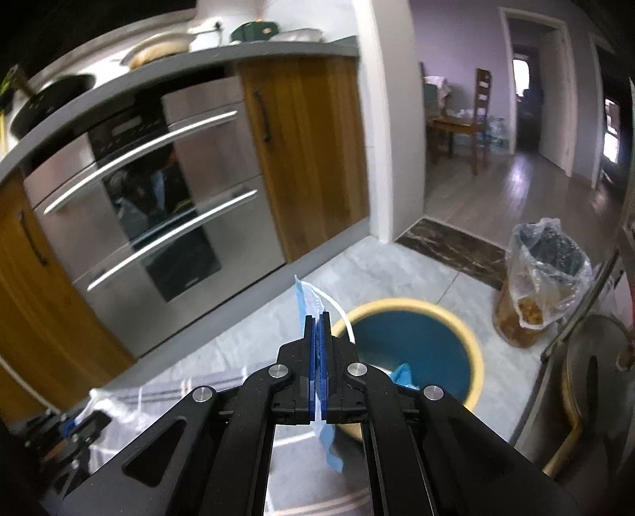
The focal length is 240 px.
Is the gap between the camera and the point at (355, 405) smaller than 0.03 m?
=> No
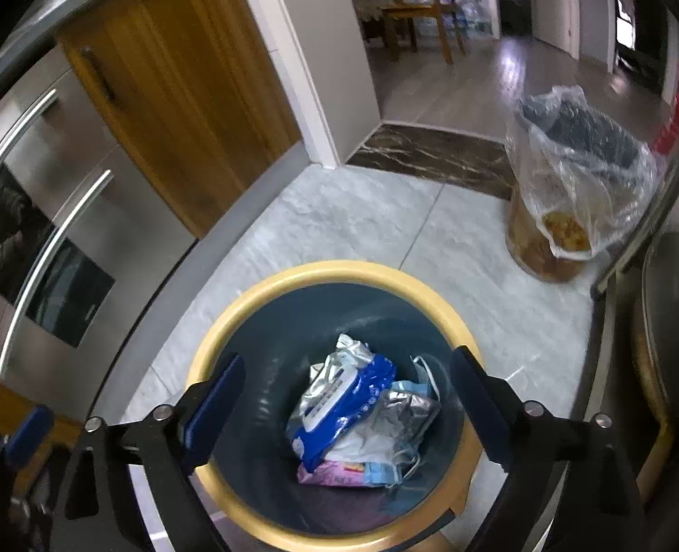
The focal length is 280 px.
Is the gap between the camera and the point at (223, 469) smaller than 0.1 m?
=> No
